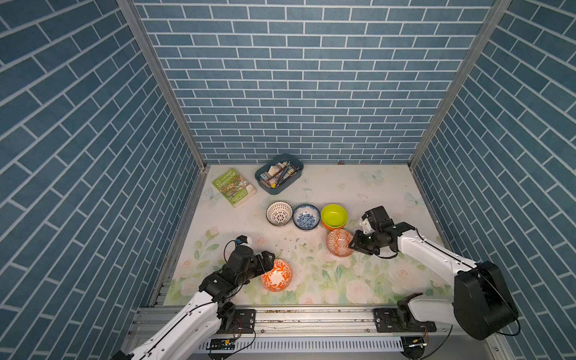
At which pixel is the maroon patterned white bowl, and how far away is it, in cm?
(278, 213), 99.5 cm
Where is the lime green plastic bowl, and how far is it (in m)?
(334, 216), 0.985 m
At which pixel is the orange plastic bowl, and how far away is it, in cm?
(328, 227), 91.5 cm
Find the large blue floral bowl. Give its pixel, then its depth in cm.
(306, 217), 98.7 cm
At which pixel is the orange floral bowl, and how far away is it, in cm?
(278, 279), 82.8 cm
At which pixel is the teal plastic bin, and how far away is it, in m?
(283, 172), 1.160 m
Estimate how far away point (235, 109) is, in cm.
100.8
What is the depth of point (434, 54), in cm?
83.6
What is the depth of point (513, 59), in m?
0.684
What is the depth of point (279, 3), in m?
0.716
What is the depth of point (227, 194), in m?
1.067
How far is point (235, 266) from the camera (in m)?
0.628
